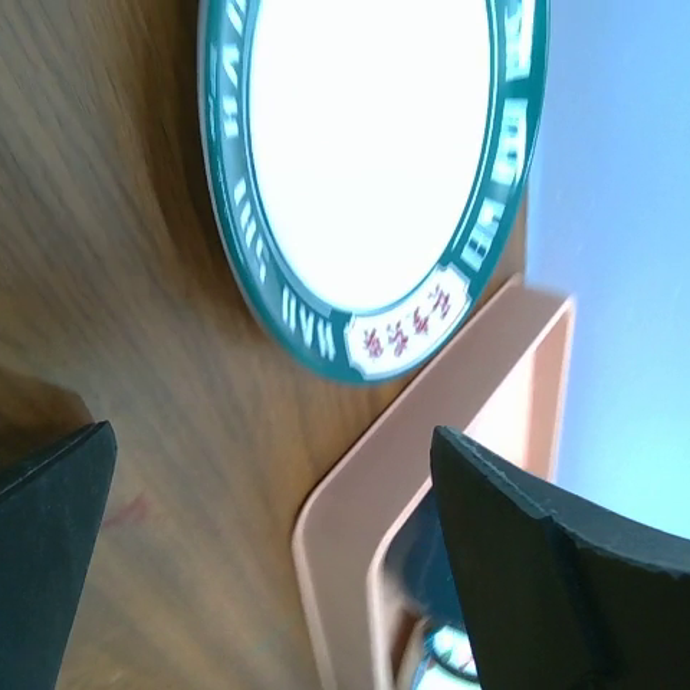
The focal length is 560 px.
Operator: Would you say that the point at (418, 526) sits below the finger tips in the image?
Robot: Yes.
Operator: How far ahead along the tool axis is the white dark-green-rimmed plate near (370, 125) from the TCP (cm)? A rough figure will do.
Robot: 11 centimeters.
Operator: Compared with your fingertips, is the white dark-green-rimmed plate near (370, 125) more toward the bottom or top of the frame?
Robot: Top.
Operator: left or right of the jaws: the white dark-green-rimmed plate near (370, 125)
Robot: Right.
